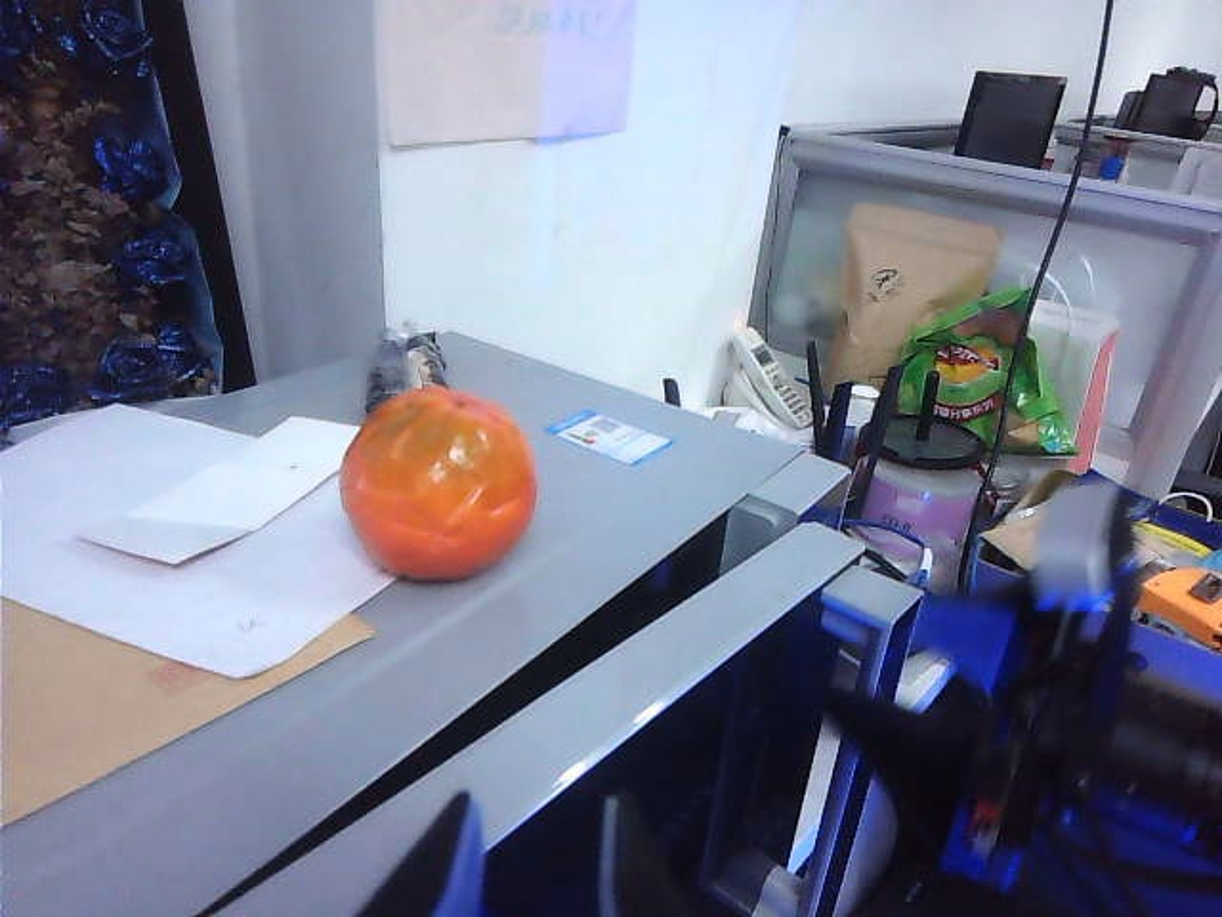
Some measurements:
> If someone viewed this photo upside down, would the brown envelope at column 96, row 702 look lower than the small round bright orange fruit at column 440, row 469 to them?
no
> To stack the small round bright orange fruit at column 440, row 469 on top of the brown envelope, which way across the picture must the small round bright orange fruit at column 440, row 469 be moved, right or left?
left
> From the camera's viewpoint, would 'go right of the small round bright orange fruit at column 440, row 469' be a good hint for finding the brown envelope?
no
